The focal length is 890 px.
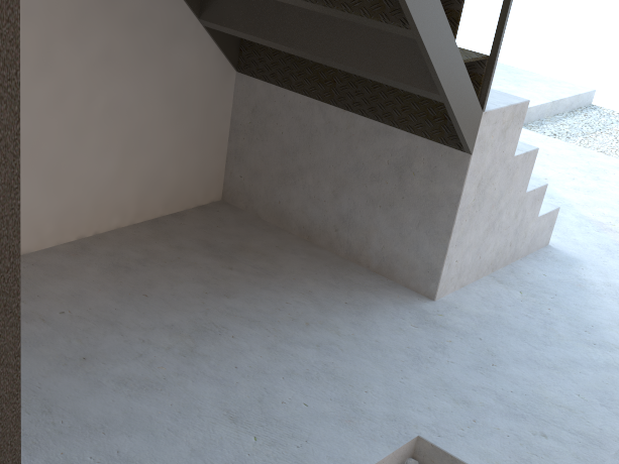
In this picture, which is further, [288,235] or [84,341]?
[288,235]

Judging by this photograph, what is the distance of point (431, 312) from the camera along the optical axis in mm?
3326

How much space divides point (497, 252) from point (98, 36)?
1.77 metres

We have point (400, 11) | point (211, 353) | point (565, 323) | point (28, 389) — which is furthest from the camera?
point (565, 323)

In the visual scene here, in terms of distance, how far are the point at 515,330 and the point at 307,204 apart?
0.98 metres

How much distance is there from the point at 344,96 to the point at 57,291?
1307mm

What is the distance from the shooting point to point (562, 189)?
487 cm

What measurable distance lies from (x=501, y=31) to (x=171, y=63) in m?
1.25

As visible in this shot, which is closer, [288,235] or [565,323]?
[565,323]

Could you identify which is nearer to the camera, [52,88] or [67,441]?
[67,441]

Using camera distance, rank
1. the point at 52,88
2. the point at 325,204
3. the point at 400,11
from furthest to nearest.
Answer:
the point at 325,204 > the point at 52,88 > the point at 400,11

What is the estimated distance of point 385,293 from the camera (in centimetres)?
341

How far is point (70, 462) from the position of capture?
222cm

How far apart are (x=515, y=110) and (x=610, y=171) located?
7.14ft

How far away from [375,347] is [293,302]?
38cm

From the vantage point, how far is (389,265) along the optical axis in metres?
3.51

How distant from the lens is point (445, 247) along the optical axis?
3.33 metres

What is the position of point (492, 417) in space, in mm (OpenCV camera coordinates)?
(556, 566, 2741)

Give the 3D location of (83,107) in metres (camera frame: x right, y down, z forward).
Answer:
(-0.82, -0.45, 3.24)

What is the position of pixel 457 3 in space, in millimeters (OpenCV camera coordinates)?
(444, -687, 2825)

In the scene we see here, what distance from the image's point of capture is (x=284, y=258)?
3.56 m

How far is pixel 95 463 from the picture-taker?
7.33ft

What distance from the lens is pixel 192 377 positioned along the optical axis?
267cm
